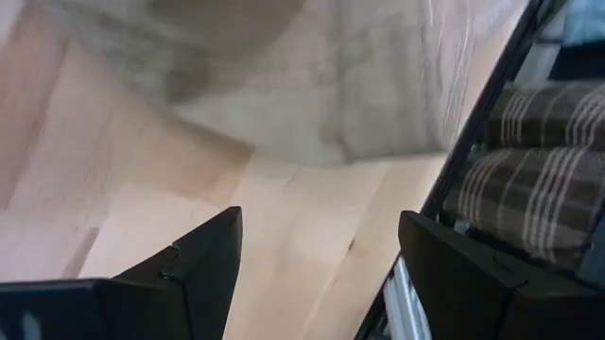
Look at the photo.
Q1. So how far away from us is pixel (433, 191) in this picture?
A1. around 0.223 m

Q2. In terms of distance from the camera, does pixel (272, 246) exceed pixel (419, 254)?
A2. yes

Q3. What distance is pixel (343, 119) from the camera at?
A3. around 0.160 m

Q4. Please identify which of pixel (214, 18) and pixel (461, 264) is nearest the camera.
A4. pixel (461, 264)

Q5. From this vantage point, how far off is pixel (164, 47)?
A5. around 0.109 m

